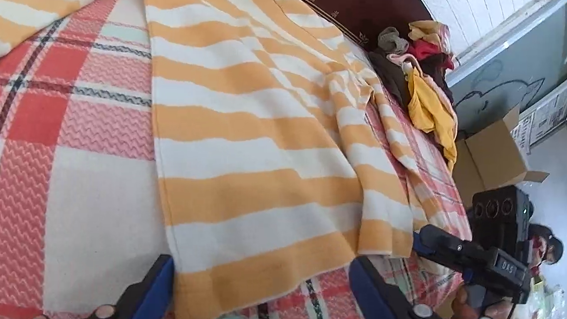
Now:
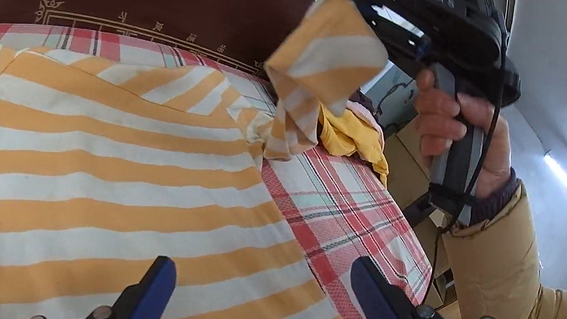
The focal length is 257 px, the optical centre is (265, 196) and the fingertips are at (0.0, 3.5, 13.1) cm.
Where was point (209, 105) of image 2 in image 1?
[332, 46]
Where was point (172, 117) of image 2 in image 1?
[312, 40]
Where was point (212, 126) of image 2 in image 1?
[337, 60]
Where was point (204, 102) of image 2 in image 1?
[329, 41]
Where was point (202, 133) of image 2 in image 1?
[332, 61]
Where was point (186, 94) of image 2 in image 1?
[319, 29]
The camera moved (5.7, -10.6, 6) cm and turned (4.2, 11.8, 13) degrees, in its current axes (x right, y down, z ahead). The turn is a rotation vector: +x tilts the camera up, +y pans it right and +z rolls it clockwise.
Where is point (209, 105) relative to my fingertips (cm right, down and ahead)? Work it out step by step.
Match in image 1: (332, 46)
Lens distortion: too large to triangulate
Depth by eye ≈ 32.7 cm
Right of the camera ≈ -7.5 cm
Down from the camera ≈ -12.4 cm
Offset = (right, down, depth) - fingertips = (-7.5, -12.4, 32.7) - (0.0, 3.5, 13.1) = (-7.5, -15.9, 19.6) cm
Would closing now pinch that exact spot? no
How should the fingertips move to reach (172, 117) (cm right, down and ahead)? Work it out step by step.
Match in image 1: (312, 40)
Lens distortion: too large to triangulate
Depth by eye ≈ 26.5 cm
Right of the camera ≈ -10.4 cm
Down from the camera ≈ -8.9 cm
Offset = (right, down, depth) - fingertips = (-10.4, -8.9, 26.5) - (0.0, 3.5, 13.1) = (-10.4, -12.4, 13.4) cm
Would closing now pinch that exact spot? no
